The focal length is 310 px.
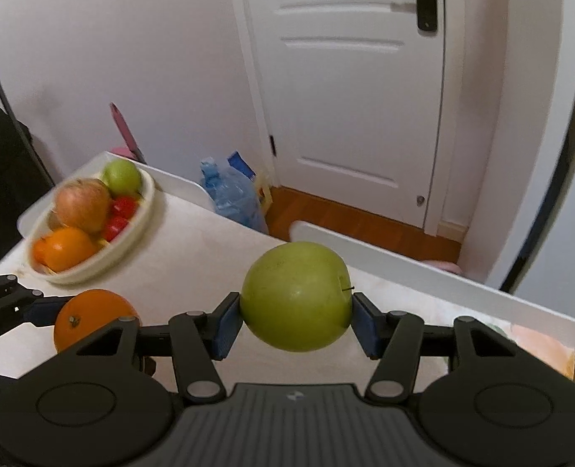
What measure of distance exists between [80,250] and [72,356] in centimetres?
25.9

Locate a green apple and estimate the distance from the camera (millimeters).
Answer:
(296, 296), 113 millimeters

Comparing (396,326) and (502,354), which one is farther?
(396,326)

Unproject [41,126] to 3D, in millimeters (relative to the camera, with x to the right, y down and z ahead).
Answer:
(-702, -295, 639)

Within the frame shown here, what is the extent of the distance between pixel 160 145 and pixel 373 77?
2.612 feet

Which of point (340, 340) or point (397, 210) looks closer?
point (340, 340)

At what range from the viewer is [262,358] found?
0.699 ft

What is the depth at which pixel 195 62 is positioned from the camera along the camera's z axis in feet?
3.323

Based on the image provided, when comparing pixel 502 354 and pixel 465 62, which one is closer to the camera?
pixel 502 354

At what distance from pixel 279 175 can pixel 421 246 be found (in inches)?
31.07

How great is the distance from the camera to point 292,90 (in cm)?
119.8

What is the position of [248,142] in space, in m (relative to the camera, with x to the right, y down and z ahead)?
(-0.186, -0.427, 1.421)

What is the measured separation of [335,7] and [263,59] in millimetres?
412

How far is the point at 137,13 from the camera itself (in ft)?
2.405

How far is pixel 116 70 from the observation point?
2.545 feet

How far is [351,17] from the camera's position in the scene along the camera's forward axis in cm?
84.5

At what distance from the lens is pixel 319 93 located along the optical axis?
1.135 m

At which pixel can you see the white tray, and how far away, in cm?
[499,297], 17.7 cm

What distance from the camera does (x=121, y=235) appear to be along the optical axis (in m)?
0.283
